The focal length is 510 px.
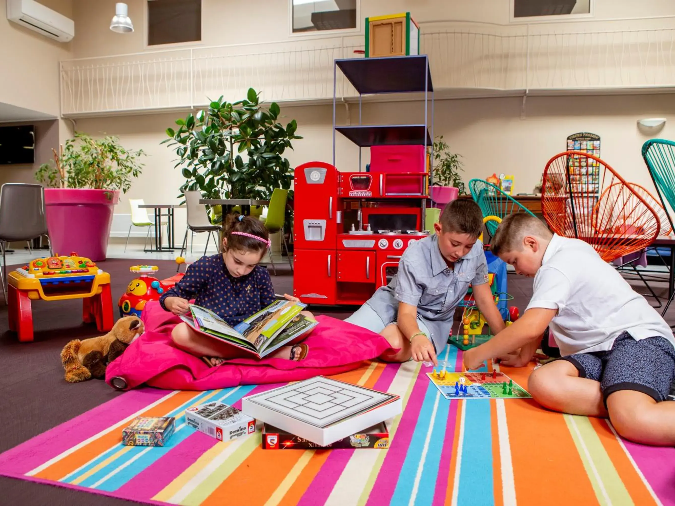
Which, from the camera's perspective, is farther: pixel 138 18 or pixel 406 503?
pixel 138 18

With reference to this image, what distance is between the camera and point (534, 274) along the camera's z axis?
5.50 feet

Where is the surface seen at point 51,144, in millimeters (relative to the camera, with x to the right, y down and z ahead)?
(-4719, -1789, 8247)

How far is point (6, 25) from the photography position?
7.26 metres

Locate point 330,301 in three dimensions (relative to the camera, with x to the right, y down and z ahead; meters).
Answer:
(-0.04, 0.32, 3.33)

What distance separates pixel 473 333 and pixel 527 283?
251 centimetres

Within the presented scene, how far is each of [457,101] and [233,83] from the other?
3286 mm

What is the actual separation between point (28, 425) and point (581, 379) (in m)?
1.62

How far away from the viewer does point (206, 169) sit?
6125 mm

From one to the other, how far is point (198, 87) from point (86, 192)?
8.93 feet

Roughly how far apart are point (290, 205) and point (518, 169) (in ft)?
10.4

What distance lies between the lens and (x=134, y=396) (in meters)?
1.69

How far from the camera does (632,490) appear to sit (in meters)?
1.12

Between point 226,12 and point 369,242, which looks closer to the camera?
point 369,242

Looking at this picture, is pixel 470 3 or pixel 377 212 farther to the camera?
pixel 470 3

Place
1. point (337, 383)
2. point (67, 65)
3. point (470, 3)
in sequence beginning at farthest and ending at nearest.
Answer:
point (67, 65)
point (470, 3)
point (337, 383)

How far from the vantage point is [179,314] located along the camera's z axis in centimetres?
178

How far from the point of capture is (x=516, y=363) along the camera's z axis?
1982 millimetres

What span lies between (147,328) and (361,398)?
120 cm

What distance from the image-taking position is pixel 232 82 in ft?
24.9

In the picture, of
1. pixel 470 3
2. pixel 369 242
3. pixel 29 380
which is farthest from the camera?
pixel 470 3

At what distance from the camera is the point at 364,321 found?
2.25 meters

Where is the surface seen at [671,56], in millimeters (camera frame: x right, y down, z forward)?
(4063, -2400, 6326)
